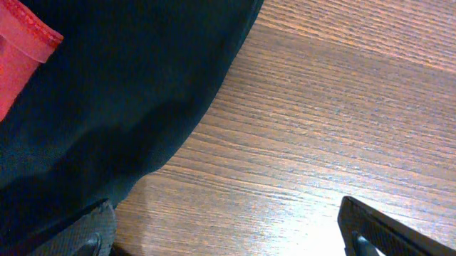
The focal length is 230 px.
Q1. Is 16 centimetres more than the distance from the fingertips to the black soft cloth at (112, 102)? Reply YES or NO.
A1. YES.

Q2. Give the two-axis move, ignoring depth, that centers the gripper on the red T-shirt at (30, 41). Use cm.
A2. 8.7 centimetres left and 6.2 centimetres up, roughly.

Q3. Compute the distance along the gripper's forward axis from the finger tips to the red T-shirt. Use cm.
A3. Approximately 3.8 centimetres.

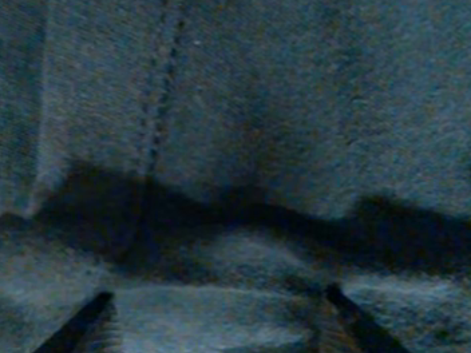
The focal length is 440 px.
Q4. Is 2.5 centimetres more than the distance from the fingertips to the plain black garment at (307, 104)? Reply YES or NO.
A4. NO.

